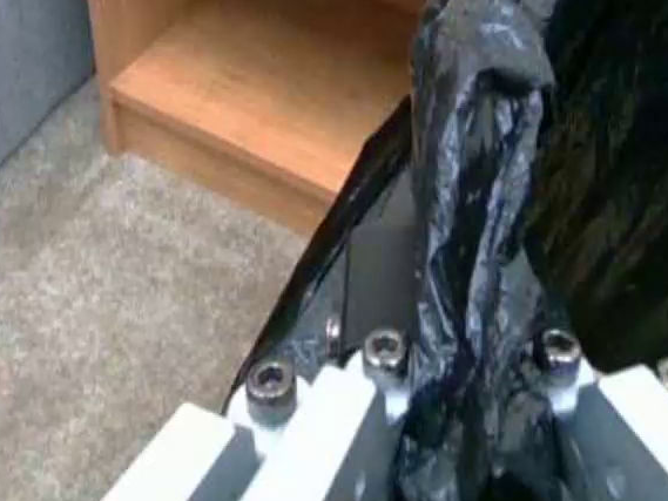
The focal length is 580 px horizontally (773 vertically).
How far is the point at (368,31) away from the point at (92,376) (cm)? About 42.4 cm apart.
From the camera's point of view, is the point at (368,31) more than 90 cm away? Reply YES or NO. NO
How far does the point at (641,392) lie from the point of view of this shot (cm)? The point at (641,392) sits about 8.3 cm away.
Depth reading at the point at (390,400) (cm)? It's 9.7 cm away.
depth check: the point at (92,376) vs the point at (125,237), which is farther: The point at (125,237) is the more distant one.
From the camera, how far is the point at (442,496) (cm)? Maybe 9.4 cm.
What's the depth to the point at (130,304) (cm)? Estimated at 52.2 cm.
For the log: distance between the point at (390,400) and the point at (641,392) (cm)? 3.9 cm or so.
